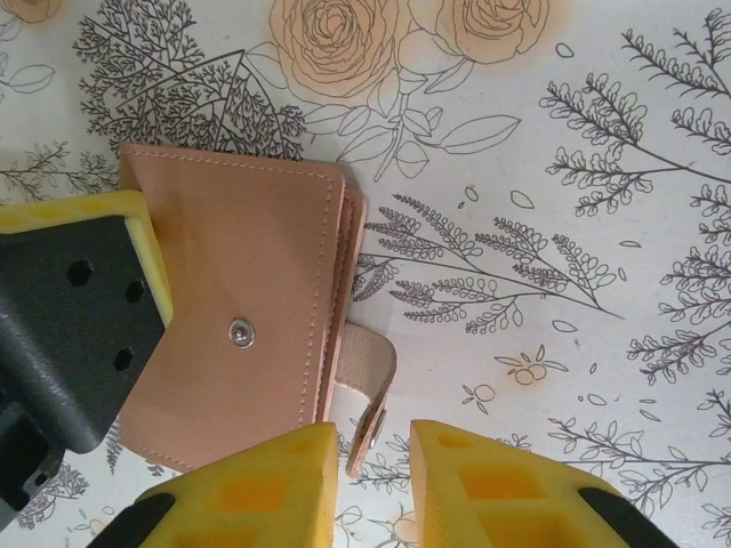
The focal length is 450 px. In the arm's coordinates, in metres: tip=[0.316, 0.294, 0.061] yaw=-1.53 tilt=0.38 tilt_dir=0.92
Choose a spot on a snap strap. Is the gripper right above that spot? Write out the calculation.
Snap strap: pixel (368, 378)
Spot straight below the gripper: (416, 360)
Offset right in the picture ≈ -0.014 m
Offset up in the picture ≈ -0.006 m
Picture right, in the arm's axes = (cos(yaw), sin(yaw)) = (cos(-1.53), sin(-1.53)) = (0.041, -0.999)
Picture up, in the arm's axes = (-sin(yaw), cos(yaw)) = (0.999, 0.041)
Move = offset right × picture right + offset up × picture up = -0.014 × (0.041, -0.999) + (-0.006) × (0.999, 0.041) = (-0.007, 0.014) m
Goal = tip + move = (0.316, 0.294) + (-0.007, 0.014) = (0.309, 0.308) m
Length of the move = √((-0.007)² + 0.014²) = 0.016 m
Lined up (within 0.02 m)? 0.016 < 0.02, so yes
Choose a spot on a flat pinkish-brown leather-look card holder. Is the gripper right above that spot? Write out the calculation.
Flat pinkish-brown leather-look card holder: pixel (246, 308)
Spot straight below the gripper: (416, 360)
Offset right in the picture ≈ -0.047 m
Offset up in the picture ≈ 0.018 m
Picture right, in the arm's axes = (cos(yaw), sin(yaw)) = (cos(-1.53), sin(-1.53)) = (0.041, -0.999)
Picture up, in the arm's axes = (-sin(yaw), cos(yaw)) = (0.999, 0.041)
Move = offset right × picture right + offset up × picture up = -0.047 × (0.041, -0.999) + 0.018 × (0.999, 0.041) = (0.016, 0.048) m
Goal = tip + move = (0.316, 0.294) + (0.016, 0.048) = (0.332, 0.342) m
Length of the move = √(0.016² + 0.048²) = 0.051 m
Lined up (within 0.02 m)? 0.051 ≥ 0.02, so no
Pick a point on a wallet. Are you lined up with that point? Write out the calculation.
Wallet: pixel (251, 264)
Spot straight below the gripper: (416, 360)
Offset right in the picture ≈ -0.045 m
Offset up in the picture ≈ 0.032 m
Picture right, in the arm's axes = (cos(yaw), sin(yaw)) = (cos(-1.53), sin(-1.53)) = (0.041, -0.999)
Picture up, in the arm's axes = (-sin(yaw), cos(yaw)) = (0.999, 0.041)
Move = offset right × picture right + offset up × picture up = -0.045 × (0.041, -0.999) + 0.032 × (0.999, 0.041) = (0.030, 0.046) m
Goal = tip + move = (0.316, 0.294) + (0.030, 0.046) = (0.346, 0.340) m
Length of the move = √(0.030² + 0.046²) = 0.055 m
Lined up (within 0.02 m)? 0.055 ≥ 0.02, so no
